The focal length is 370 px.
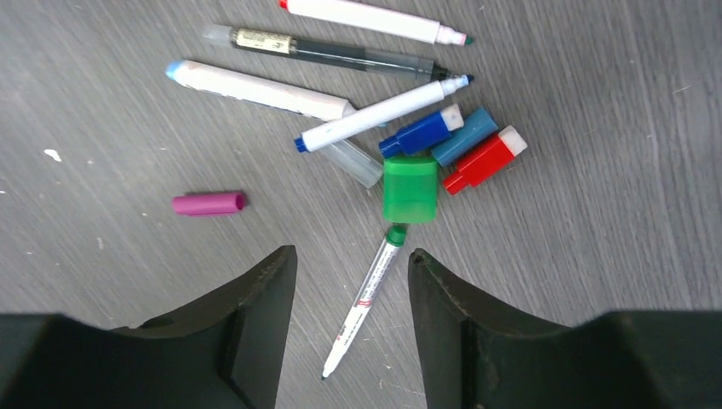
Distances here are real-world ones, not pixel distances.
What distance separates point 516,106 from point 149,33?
0.185 meters

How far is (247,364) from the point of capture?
8.2 centimetres

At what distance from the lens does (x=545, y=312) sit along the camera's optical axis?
0.680 ft

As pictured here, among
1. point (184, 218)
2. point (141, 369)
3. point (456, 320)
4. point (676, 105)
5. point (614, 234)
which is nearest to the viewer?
point (141, 369)

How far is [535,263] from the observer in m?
0.196

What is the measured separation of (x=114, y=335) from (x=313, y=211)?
0.169 metres

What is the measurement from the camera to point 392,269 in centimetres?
21.7

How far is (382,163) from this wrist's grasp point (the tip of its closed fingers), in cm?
6.1

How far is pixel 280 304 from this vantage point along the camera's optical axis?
0.387 ft

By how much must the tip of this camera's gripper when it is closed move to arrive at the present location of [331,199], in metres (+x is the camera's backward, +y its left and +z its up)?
(-0.056, 0.011, 0.023)

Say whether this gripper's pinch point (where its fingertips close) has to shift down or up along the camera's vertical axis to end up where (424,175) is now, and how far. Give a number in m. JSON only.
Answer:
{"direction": "up", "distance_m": 0.034}

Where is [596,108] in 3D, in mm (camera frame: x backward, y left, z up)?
(-160, -105, 44)

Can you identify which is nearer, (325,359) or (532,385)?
(532,385)

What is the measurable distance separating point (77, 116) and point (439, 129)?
0.689 ft

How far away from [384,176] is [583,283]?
122mm

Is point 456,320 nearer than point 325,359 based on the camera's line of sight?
Yes

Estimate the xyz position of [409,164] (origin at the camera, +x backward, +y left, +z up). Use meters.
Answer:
(-0.174, -0.025, 0.021)

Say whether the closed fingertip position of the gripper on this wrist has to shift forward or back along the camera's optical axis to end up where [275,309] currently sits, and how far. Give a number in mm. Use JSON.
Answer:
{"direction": "back", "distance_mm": 39}

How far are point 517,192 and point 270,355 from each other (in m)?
0.139

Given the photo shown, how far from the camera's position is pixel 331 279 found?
0.749ft

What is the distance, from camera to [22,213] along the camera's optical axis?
260 mm

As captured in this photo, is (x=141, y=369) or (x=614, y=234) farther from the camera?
(x=614, y=234)

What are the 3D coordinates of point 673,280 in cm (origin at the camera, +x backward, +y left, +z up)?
(-18.5, -16.1, -3.6)

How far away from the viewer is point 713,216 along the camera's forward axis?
16.9 centimetres

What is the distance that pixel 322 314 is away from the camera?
0.242 meters

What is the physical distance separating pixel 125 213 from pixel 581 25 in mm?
272

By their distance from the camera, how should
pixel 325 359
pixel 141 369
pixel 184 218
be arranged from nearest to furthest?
pixel 141 369 < pixel 184 218 < pixel 325 359
